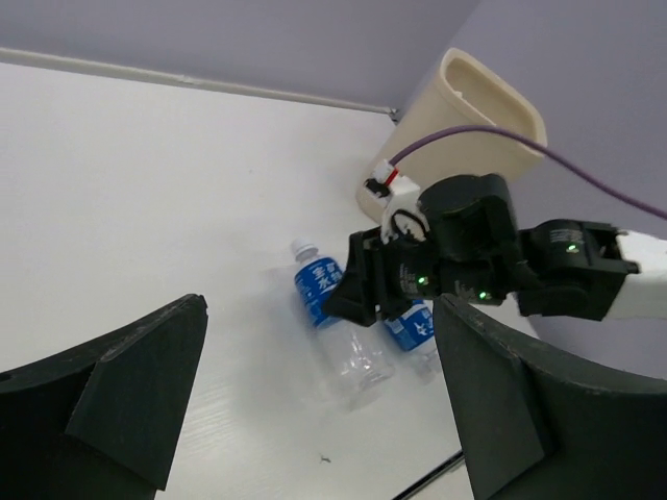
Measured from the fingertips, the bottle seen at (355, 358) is 41 centimetres away.
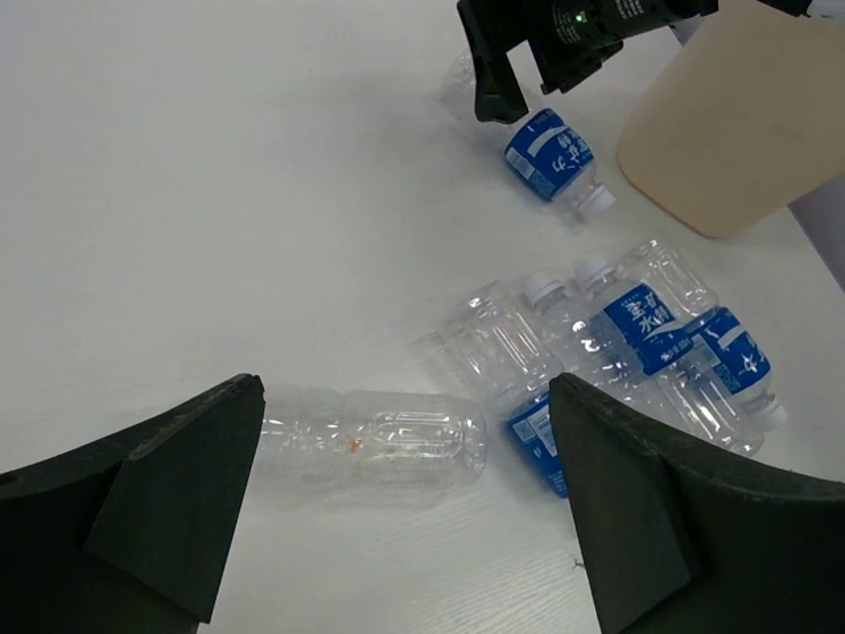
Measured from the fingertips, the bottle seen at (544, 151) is 39 centimetres away.
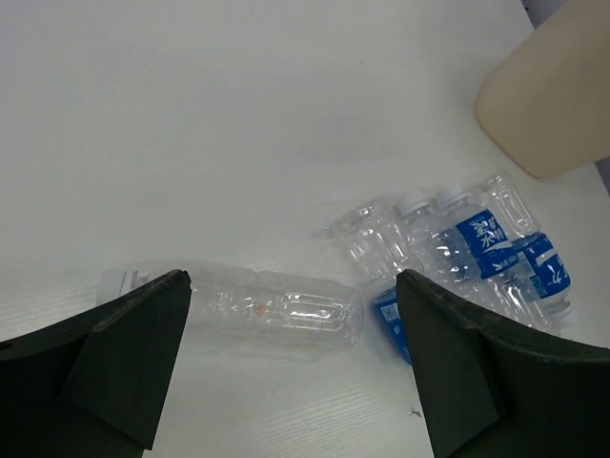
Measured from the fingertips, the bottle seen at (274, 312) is 21 centimetres away.
